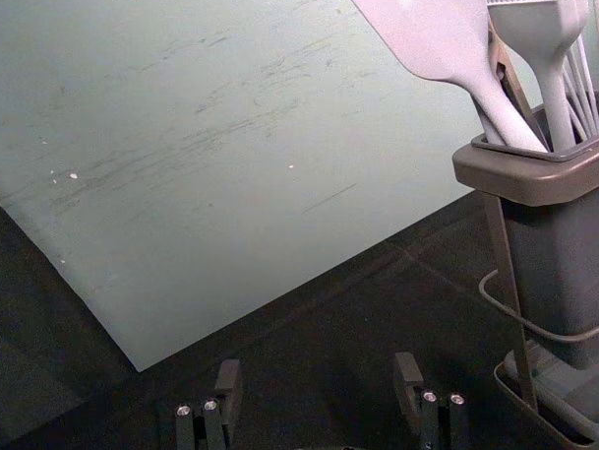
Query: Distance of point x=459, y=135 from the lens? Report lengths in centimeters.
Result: Approx. 78.5 centimeters.
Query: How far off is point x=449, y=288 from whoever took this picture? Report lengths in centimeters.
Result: Approx. 42.5 centimeters.
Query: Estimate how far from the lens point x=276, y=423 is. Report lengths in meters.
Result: Approx. 0.359 meters.
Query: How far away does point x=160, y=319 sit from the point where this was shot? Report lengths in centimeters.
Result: Approx. 69.7 centimeters.
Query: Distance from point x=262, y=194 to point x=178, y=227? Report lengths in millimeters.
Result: Approx. 153 millimeters.
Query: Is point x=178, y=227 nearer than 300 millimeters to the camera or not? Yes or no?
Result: No.
